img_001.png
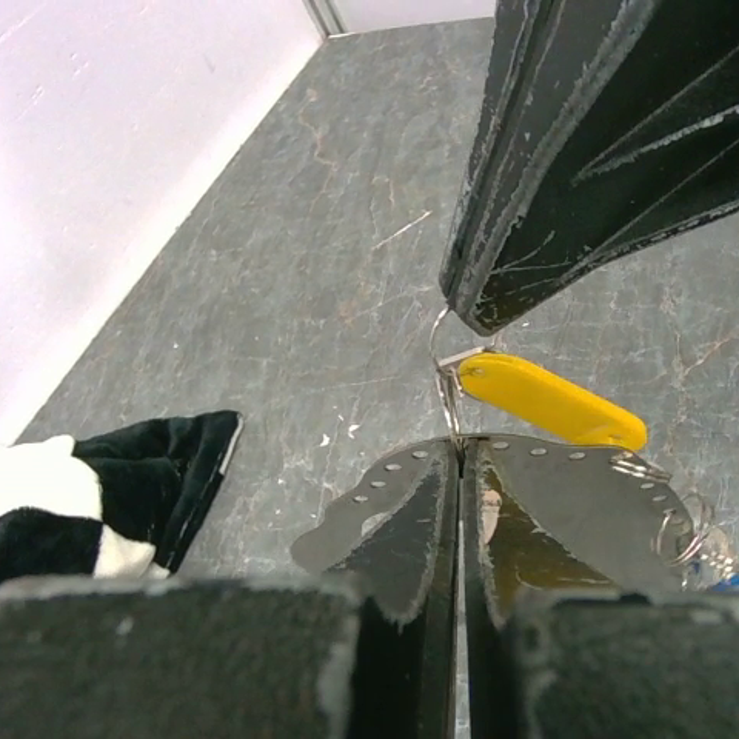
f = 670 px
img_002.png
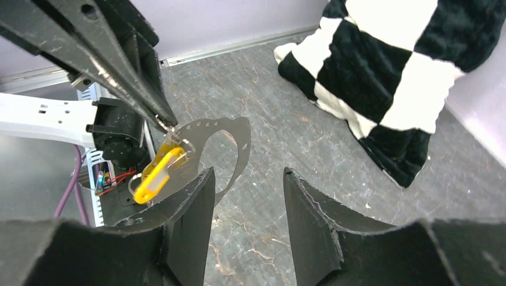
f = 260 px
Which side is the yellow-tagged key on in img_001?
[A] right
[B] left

A

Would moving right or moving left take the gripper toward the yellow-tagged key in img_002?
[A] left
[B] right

A

